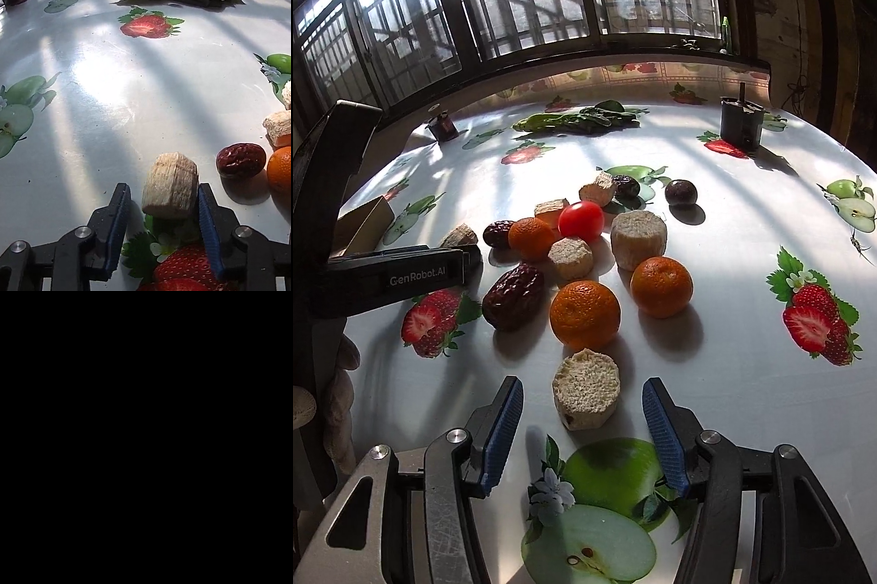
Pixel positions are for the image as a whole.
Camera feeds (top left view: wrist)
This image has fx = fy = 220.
The pale sugarcane chunk at <170, 186> is approximately 27 mm in width.
The range from the camera to the pale sugarcane chunk at <170, 186> is 108 mm.
